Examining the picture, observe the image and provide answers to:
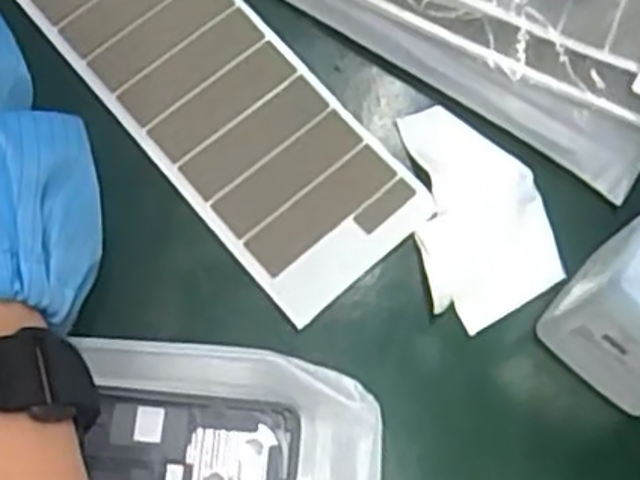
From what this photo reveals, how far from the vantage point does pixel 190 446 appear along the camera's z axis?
0.34m

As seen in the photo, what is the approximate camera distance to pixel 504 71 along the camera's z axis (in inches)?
15.20

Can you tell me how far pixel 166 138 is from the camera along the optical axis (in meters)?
0.38

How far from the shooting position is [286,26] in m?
0.40

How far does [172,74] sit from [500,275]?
16.4cm

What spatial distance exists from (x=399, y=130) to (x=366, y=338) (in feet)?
0.31

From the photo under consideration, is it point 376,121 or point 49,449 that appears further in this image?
point 376,121

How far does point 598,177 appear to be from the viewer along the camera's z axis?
0.39 meters

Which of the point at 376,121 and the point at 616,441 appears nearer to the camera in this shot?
the point at 616,441

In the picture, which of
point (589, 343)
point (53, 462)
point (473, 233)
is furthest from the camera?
point (473, 233)

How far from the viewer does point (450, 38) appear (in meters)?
0.39

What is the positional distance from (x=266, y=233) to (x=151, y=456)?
9.9cm

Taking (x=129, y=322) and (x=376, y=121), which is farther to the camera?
(x=376, y=121)

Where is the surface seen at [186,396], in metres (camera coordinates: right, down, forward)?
(-0.051, 0.059, 0.348)

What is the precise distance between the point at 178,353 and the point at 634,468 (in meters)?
0.18

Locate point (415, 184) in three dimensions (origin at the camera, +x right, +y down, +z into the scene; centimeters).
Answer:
(4.0, -2.3, 38.1)

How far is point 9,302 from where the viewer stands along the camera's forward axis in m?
0.26

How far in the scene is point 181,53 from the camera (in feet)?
1.28

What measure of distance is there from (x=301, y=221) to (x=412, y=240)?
47 mm

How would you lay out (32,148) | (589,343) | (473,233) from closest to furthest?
(32,148) → (589,343) → (473,233)

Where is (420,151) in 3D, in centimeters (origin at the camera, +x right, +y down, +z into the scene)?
(4.4, -3.9, 39.3)

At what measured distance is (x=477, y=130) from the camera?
390 mm

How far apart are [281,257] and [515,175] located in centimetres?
10.5
